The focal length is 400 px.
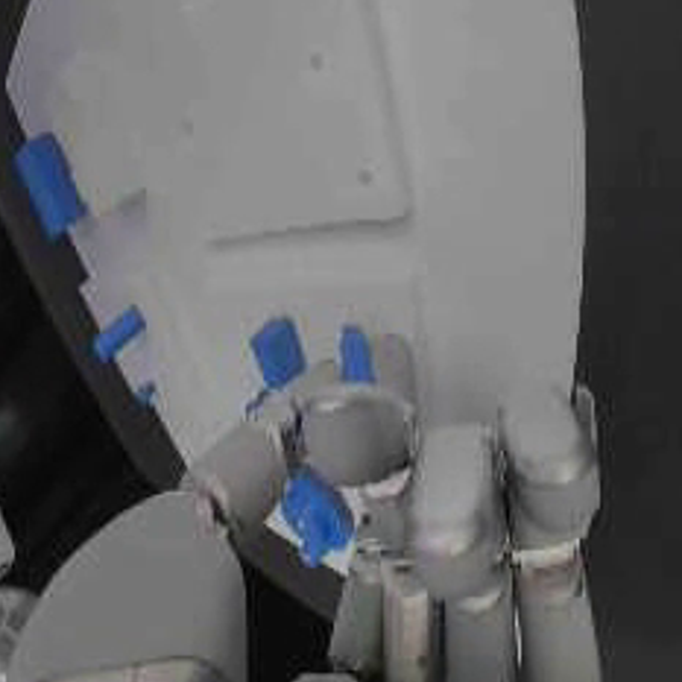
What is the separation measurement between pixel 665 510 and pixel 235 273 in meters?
0.193

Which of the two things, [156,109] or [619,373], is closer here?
[619,373]

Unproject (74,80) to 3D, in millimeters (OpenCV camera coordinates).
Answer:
(-143, -125, 181)

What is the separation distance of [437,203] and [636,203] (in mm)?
56

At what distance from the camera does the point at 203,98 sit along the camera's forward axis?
0.141 m

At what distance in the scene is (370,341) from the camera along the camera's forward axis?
14.0 cm

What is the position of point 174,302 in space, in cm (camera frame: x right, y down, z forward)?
(-10.2, -2.2, 23.4)

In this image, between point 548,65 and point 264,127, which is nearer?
point 548,65

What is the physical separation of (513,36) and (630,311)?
6.6 centimetres

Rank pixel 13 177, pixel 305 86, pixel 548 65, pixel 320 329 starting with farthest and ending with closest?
pixel 13 177 → pixel 320 329 → pixel 305 86 → pixel 548 65

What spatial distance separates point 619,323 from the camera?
10.1 centimetres

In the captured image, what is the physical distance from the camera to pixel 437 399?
0.148 meters

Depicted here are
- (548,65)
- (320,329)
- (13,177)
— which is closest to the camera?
(548,65)

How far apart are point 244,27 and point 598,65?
10.2 centimetres

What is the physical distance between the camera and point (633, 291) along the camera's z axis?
0.095 metres

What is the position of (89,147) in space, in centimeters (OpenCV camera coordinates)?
(-14.5, -10.0, 20.4)

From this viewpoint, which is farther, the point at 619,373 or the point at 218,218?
the point at 218,218

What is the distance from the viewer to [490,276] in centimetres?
11.6

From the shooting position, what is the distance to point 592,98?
0.274ft

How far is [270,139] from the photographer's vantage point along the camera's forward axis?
133 mm

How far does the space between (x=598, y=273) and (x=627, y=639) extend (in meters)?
0.146

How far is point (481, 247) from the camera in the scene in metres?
0.114

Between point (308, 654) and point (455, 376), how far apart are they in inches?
21.59
